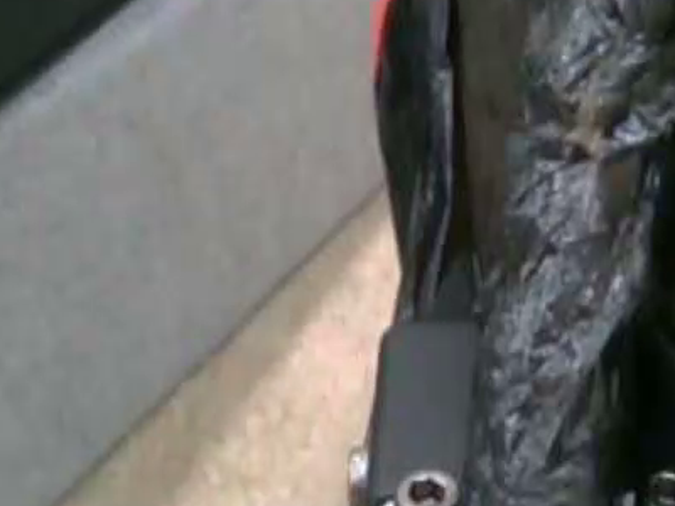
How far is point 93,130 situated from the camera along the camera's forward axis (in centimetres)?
42.4

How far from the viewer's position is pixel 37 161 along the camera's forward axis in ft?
1.340

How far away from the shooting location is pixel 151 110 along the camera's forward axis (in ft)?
1.460

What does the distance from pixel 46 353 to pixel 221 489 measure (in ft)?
0.358

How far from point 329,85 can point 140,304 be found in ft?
0.521

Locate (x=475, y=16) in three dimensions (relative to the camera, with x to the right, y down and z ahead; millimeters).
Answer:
(21, -26, 122)

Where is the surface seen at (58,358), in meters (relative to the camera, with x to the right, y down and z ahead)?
(-0.145, 0.042, 0.449)

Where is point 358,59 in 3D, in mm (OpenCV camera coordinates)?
(15, -95, 548)

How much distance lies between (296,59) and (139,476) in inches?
8.14

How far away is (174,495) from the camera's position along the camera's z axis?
1.563 ft

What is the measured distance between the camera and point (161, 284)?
1.581ft

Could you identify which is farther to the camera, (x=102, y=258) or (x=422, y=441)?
(x=102, y=258)

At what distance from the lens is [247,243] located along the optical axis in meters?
0.520

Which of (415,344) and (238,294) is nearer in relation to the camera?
(415,344)

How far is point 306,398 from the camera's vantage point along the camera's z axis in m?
0.501

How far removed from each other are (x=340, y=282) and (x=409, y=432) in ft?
1.455

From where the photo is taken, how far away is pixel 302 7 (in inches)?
19.75

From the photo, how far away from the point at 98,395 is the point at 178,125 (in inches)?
4.80

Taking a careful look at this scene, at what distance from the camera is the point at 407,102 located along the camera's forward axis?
0.148 m

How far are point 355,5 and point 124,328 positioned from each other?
0.683ft
